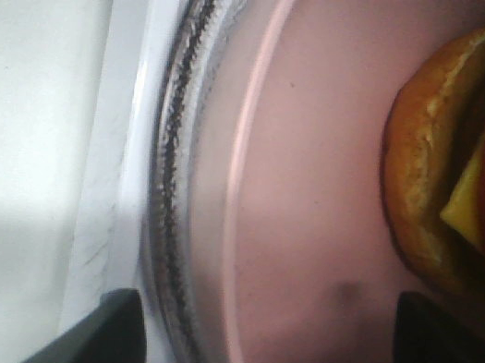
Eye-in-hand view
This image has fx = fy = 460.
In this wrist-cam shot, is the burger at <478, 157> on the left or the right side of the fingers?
right

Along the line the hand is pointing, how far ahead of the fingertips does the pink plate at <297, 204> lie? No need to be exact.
around 4cm

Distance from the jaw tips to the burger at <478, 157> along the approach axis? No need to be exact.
around 3cm

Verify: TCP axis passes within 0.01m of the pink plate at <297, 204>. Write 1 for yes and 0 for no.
0

